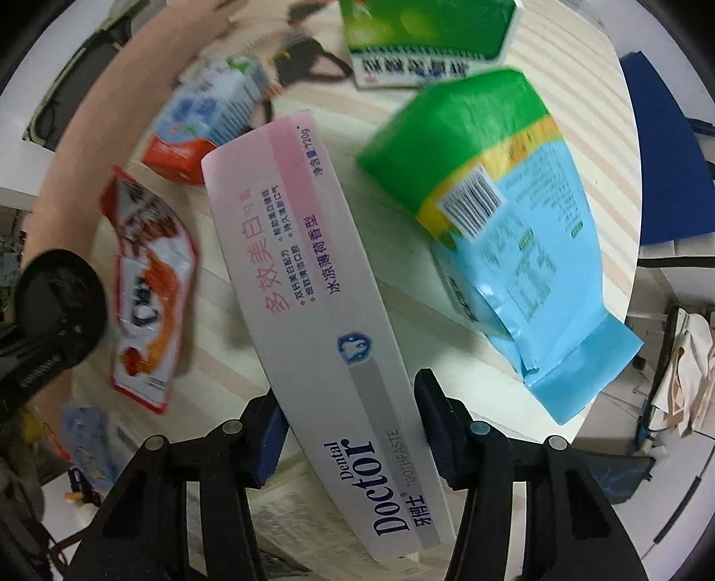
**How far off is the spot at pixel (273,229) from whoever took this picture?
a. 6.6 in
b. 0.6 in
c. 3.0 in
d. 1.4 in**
c

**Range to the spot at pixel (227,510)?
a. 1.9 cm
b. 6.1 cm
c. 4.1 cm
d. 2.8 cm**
c

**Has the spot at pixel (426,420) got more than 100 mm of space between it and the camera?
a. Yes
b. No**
b

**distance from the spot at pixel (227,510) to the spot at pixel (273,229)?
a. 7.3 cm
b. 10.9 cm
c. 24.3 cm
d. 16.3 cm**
a

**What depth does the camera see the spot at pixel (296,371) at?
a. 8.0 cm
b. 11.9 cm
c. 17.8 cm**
a

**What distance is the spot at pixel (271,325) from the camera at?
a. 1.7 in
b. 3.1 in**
b

